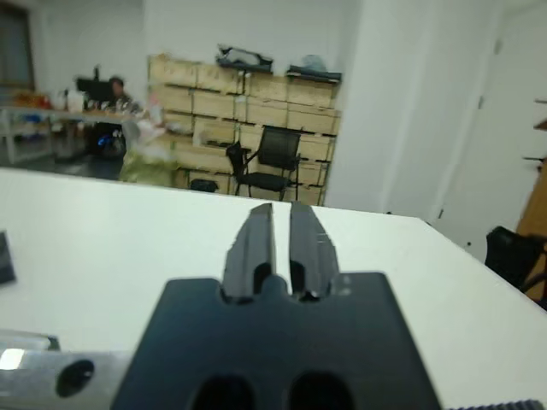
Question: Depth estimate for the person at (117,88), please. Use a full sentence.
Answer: The distance from the camera to the person at (117,88) is 3.26 metres.

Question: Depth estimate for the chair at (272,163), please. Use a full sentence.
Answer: The distance from the camera to the chair at (272,163) is 2.49 metres.

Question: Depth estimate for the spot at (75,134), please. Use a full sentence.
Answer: The distance from the camera to the spot at (75,134) is 3.37 metres.

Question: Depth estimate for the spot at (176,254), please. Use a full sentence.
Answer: The distance from the camera to the spot at (176,254) is 0.40 metres.

